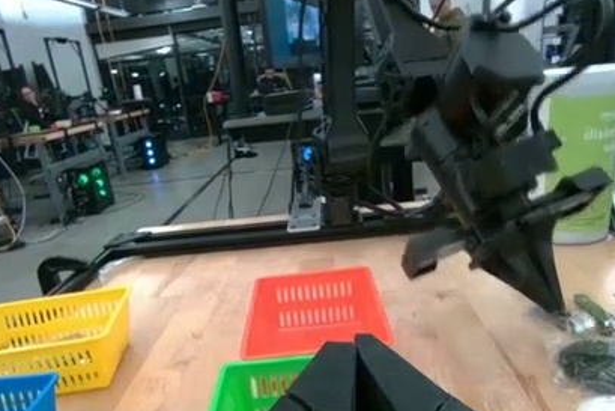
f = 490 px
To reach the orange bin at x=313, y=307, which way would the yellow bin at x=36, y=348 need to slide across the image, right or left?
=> right
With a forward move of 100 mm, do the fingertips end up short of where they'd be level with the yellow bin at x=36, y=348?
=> yes
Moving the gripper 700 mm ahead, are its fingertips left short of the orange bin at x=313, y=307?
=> no
